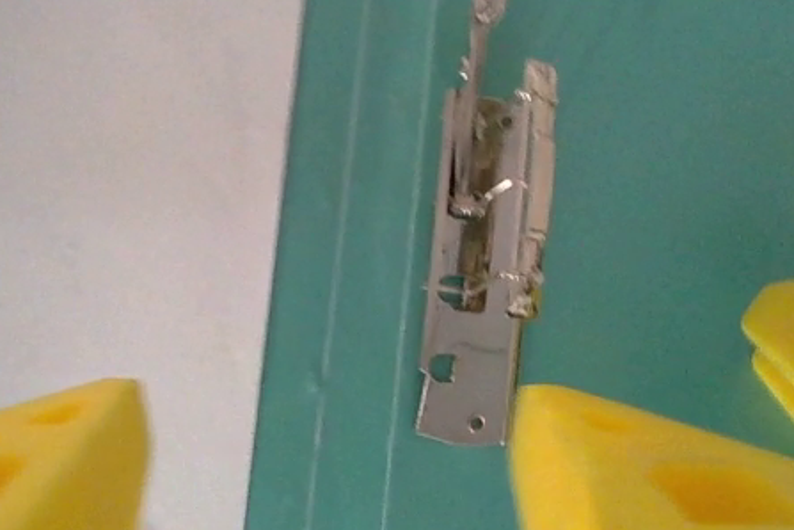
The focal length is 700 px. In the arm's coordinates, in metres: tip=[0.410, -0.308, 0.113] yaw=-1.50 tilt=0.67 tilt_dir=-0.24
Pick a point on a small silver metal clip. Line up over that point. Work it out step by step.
Small silver metal clip: pixel (496, 159)
Where the gripper would land: (251, 352)
Error right in the image: about 0.071 m
Error up in the image: about 0.056 m
Image right, in the arm's axes = (cos(yaw), sin(yaw)) = (cos(-1.50), sin(-1.50)) = (0.071, -0.997)
Image up, in the arm's axes = (-sin(yaw), cos(yaw)) = (0.997, 0.071)
Move = error right * image right + error up * image up = 0.071 * (0.071, -0.997) + 0.056 * (0.997, 0.071) = (0.061, -0.067) m
New position = tip + move = (0.410, -0.308) + (0.061, -0.067) = (0.471, -0.375) m
Distance to move = sqrt(0.061^2 + (-0.067)^2) = 0.091 m
Lined up before the move (within 0.02 m)? 0.091 >= 0.02, so no
